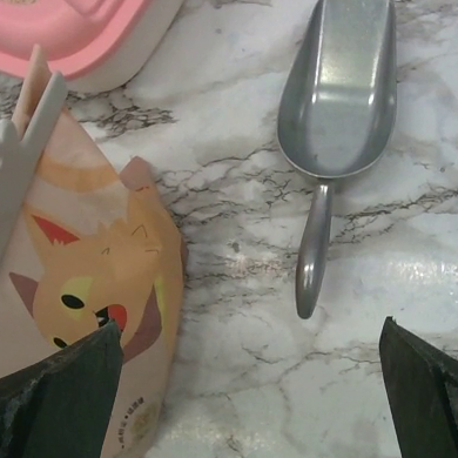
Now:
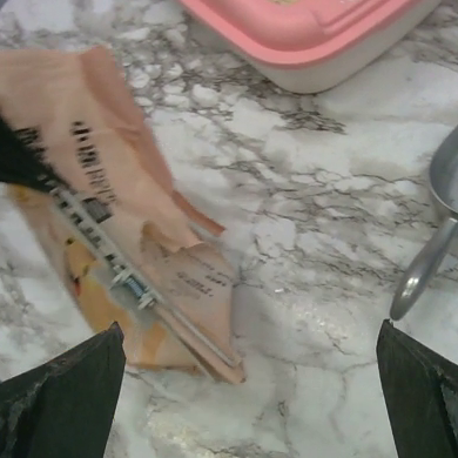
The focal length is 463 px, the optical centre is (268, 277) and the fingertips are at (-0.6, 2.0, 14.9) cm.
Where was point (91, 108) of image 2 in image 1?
out of view
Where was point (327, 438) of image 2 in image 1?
[288, 454]
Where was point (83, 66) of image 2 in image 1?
out of view
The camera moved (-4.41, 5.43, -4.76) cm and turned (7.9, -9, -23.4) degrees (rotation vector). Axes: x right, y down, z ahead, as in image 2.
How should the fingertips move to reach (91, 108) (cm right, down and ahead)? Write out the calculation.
Same point in image 1: out of view, so can't triangulate
Estimated depth ≈ 30.9 cm
Right of the camera ≈ -12.0 cm
Down from the camera ≈ -11.4 cm
Offset = (right, down, depth) − fingertips = (-12.0, -11.4, 30.9) − (-0.6, 2.0, 14.9) = (-11.4, -13.4, 16.0) cm
Between the fingers? no
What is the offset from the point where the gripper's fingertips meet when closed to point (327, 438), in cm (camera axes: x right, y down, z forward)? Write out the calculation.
Same point in image 1: (288, 454)
Lens distortion: small
Without the rotation = (288, 454) rotated by (-7.9, 9, 23.4) degrees = (272, 540)
Parallax in y = 540 − 438 = 102 px
Pixels from centre = 540 − 277 = 263 px
Depth = (focal length × move down − pixels from centre × move ahead) / parallax = (463 × 5.43 − 263 × (-4.76)) / 102 = (2514.09 − (-1251.88)) / 102 = 3765.97 / 102 = 36.9 cm
Right of the camera = (x − centre x) × depth / focal length = (327 − 268) × 36.9 / 463 = 4.7 cm
Down from the camera = (y − centre y) × depth / focal length = (438 − 277) × 36.9 / 463 = 12.8 cm
Offset = (right, down, depth) − fingertips = (4.7, 12.8, 36.9) − (-0.6, 2.0, 14.9) = (5.3, 10.8, 22.0) cm
Between the fingers? no
